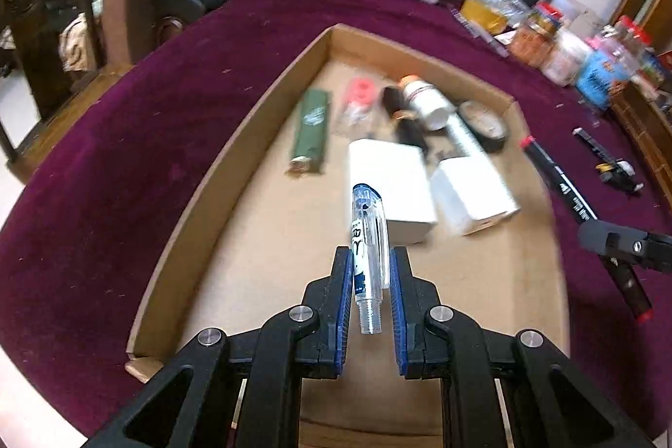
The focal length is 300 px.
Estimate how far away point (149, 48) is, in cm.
95.3
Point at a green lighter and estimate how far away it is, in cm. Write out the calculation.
Location: (311, 132)
Edges: (295, 129), (328, 134)
Apparent size = √((328 - 295)² + (134 - 129)²) = 33 px
Real size ≈ 2.2 cm
Distance = focal length · real size / apparent size = 300 · 2.2 / 33 = 20.0 cm
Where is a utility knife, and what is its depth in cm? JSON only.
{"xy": [609, 164], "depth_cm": 34.3}
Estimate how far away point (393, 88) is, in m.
0.24
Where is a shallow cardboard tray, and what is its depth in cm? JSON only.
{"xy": [230, 149], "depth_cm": 13.4}
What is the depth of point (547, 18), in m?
0.42
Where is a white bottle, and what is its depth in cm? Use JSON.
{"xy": [422, 98], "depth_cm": 23.1}
